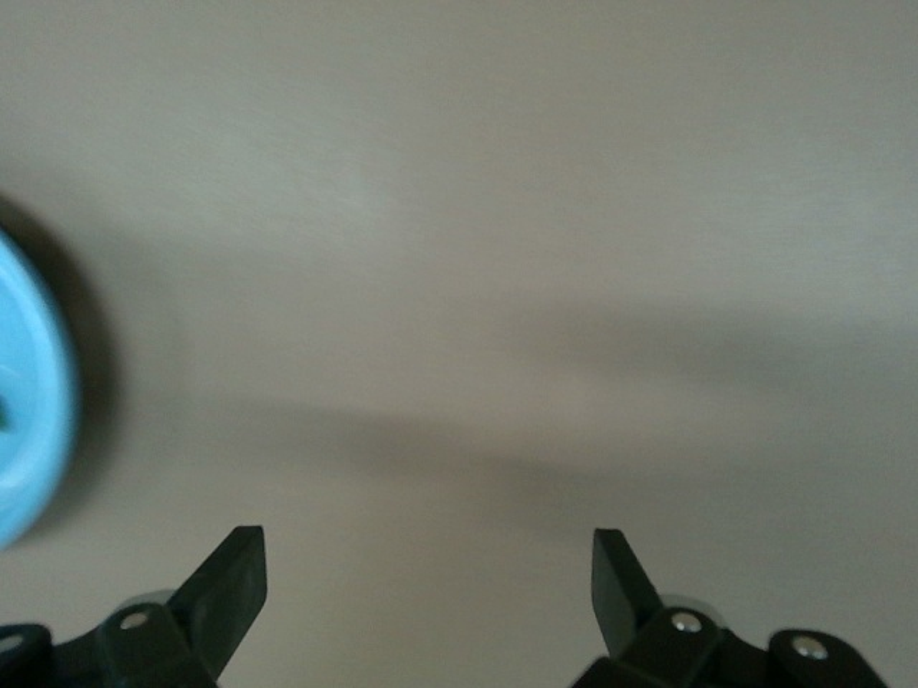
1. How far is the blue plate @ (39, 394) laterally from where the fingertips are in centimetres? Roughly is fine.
20 to the left
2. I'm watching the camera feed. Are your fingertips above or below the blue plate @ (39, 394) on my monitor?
below
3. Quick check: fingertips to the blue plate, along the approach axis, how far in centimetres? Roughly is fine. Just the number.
11
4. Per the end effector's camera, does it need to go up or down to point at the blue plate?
up
